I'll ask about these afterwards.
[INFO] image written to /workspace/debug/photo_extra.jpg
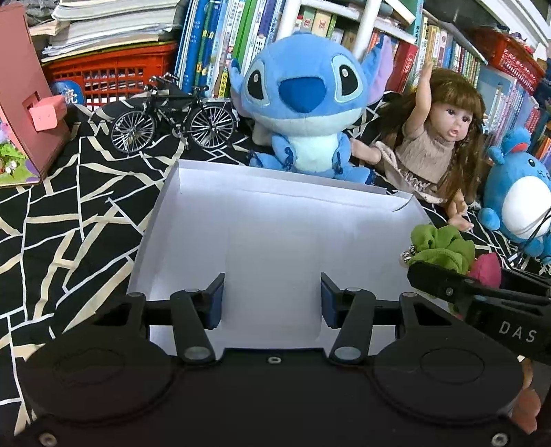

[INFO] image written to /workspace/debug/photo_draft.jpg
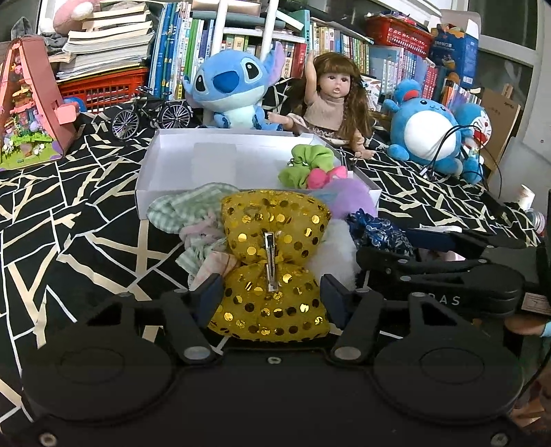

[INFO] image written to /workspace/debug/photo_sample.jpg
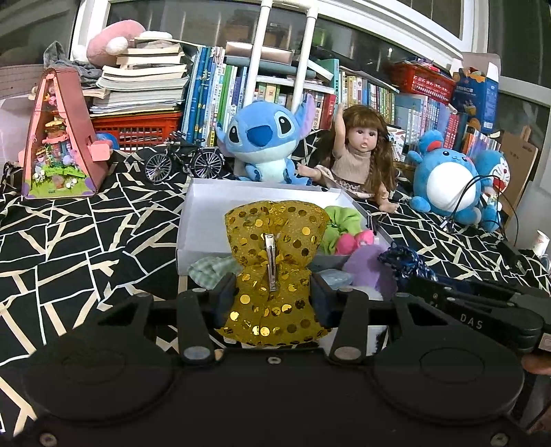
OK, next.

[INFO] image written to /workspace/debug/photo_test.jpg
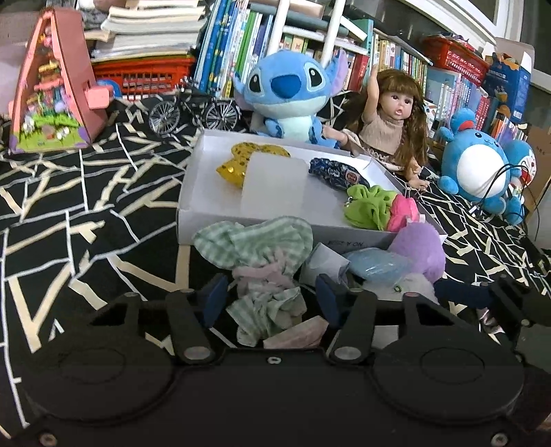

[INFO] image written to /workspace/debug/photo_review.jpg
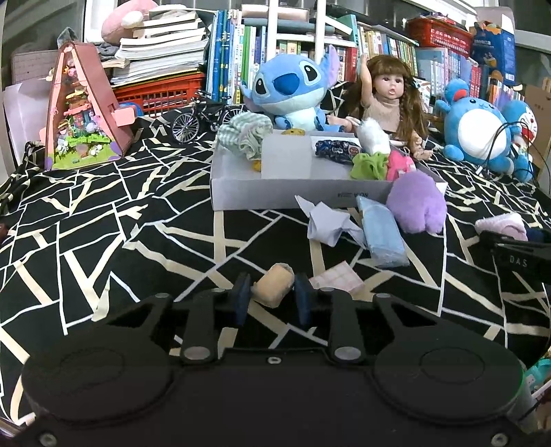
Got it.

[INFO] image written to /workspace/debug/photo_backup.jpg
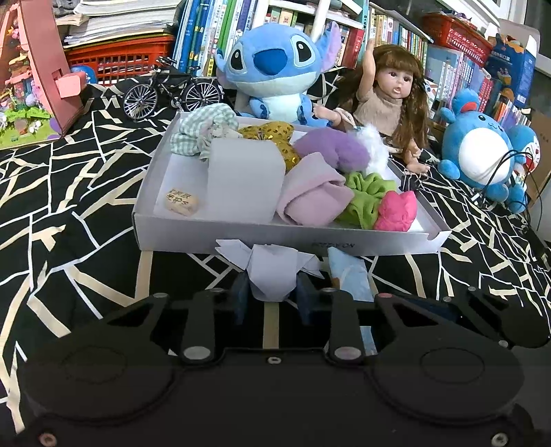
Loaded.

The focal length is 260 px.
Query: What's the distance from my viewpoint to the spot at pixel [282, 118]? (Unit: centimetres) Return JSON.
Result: {"answer_cm": 38.2}
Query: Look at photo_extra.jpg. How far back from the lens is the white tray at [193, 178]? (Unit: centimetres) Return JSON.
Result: {"answer_cm": 26.5}
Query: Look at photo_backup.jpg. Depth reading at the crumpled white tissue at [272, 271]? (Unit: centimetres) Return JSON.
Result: {"answer_cm": 14.7}
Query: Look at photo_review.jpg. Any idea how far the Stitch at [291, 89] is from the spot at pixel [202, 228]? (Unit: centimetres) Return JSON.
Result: {"answer_cm": 32.4}
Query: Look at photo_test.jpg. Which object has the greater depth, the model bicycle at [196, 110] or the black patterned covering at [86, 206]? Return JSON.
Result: {"answer": "model bicycle"}
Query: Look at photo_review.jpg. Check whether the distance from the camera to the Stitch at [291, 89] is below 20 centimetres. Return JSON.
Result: {"answer": false}
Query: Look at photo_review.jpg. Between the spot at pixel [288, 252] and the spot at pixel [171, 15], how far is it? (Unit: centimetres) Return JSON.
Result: {"answer_cm": 58.0}
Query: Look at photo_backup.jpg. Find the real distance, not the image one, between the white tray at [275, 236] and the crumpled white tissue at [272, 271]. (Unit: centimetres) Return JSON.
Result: {"answer_cm": 4.4}
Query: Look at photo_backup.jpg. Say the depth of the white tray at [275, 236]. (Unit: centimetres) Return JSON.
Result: {"answer_cm": 18.7}
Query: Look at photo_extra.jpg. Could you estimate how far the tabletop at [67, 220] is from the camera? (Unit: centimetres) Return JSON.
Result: {"answer_cm": 19.9}
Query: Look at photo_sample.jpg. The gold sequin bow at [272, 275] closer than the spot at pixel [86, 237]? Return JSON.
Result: {"answer": true}
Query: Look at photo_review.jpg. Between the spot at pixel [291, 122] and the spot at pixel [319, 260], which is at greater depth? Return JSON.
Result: {"answer": "spot at pixel [291, 122]"}
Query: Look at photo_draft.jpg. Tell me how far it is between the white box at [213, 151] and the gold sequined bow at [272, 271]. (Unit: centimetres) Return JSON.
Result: {"answer_cm": 18.6}
